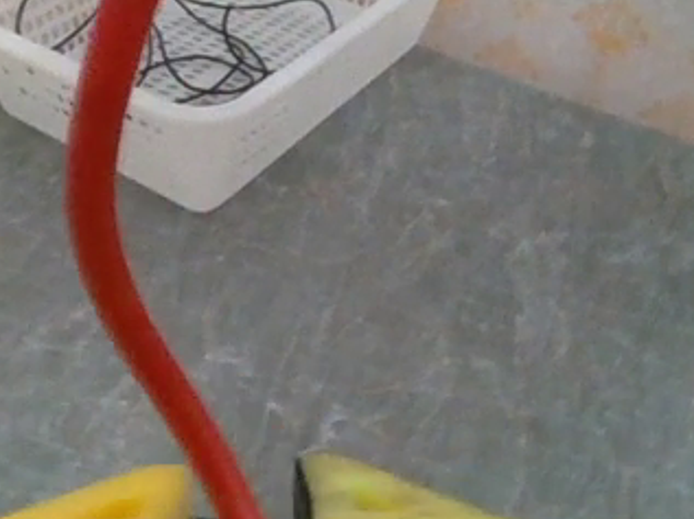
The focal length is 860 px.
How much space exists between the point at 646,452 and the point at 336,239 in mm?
201

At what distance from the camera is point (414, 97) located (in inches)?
25.55

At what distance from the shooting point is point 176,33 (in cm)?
67.7

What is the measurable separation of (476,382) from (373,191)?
0.156 m

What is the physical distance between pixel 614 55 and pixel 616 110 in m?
0.047

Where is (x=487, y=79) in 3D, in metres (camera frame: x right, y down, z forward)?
(0.106, -0.139, 0.675)

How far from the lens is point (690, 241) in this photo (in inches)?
21.96

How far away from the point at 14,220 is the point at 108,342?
0.121 metres

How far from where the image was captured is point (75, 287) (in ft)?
1.572

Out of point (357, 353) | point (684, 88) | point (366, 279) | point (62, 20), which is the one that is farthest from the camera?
point (684, 88)

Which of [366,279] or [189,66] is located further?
[189,66]

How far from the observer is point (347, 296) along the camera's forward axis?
495 mm

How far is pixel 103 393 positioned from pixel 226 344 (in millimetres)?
70

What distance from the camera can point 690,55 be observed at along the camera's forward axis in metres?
0.664

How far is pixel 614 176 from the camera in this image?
1.963 ft

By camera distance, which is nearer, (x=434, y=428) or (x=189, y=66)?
(x=434, y=428)

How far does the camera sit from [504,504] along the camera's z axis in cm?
41.2

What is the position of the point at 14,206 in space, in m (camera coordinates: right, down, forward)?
(-0.210, -0.033, 0.522)

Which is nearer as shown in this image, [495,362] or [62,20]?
[495,362]

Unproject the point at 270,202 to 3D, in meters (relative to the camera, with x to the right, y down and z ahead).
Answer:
(-0.049, -0.037, 0.548)

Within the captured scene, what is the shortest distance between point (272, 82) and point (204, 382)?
0.165m

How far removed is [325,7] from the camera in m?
0.716

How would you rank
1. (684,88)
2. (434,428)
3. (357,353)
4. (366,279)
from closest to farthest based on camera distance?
(434,428)
(357,353)
(366,279)
(684,88)
